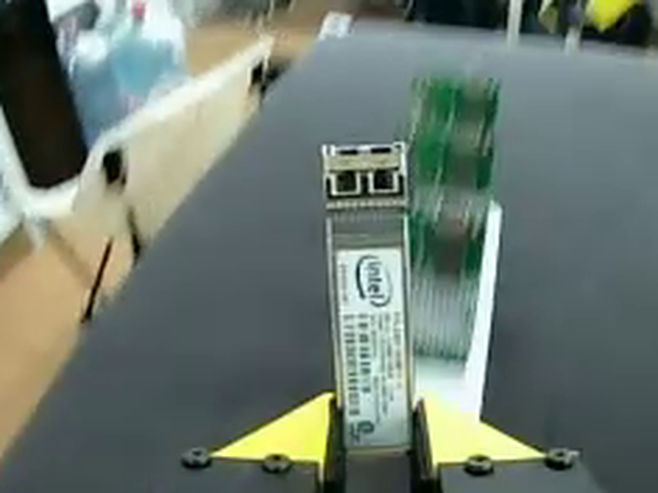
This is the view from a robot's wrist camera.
<question>Edge to edge, how wide is the white label near <369, 277>?</question>
<answer>That'd be about 1.3 cm.</answer>
<question>What depth would a depth sensor at the camera report for the white label near <369, 277>?</question>
<answer>It's 11.0 cm away.</answer>
